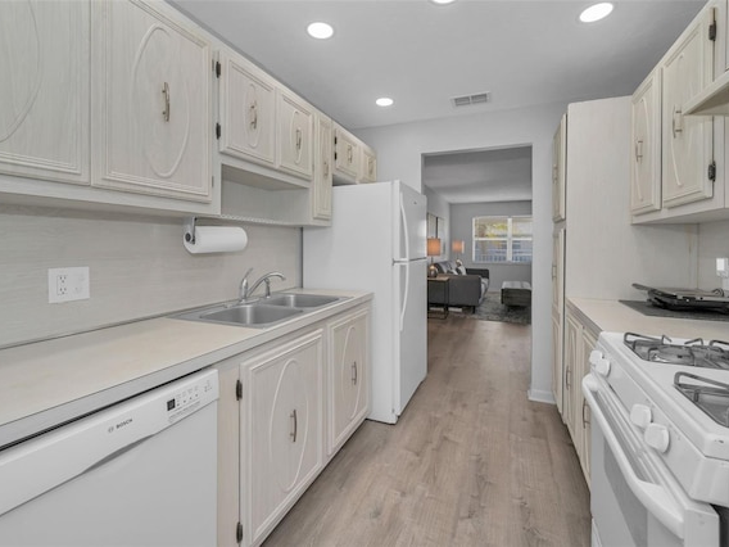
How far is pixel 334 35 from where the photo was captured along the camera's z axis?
2.17 m

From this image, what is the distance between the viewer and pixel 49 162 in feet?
3.31

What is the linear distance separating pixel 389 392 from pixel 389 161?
2.30m

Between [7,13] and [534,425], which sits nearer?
[7,13]

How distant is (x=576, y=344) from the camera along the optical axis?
2.01m

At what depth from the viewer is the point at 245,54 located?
2.42 m

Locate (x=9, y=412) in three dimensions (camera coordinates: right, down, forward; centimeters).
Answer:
(-72, 28, 71)

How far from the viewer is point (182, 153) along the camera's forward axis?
4.75 feet

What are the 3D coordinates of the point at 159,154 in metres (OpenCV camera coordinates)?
(-0.78, -0.45, 1.35)

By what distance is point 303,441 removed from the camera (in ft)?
5.71

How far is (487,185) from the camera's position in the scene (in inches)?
306

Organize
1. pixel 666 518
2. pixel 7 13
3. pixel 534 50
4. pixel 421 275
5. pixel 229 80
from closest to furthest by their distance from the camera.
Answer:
pixel 666 518 → pixel 7 13 → pixel 229 80 → pixel 534 50 → pixel 421 275

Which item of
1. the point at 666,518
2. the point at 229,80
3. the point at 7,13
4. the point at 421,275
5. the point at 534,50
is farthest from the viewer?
the point at 421,275

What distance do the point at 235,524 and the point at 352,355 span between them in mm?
1144

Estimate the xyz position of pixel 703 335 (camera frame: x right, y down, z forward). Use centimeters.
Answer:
(131, 24, 143)

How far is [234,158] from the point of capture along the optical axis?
174cm

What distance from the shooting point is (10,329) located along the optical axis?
3.79ft

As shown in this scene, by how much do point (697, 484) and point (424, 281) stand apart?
2.68 metres

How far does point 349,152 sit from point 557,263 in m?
1.83

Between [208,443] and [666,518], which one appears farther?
[208,443]

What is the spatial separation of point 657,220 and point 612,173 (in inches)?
18.6

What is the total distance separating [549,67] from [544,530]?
9.18 ft

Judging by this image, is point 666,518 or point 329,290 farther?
point 329,290
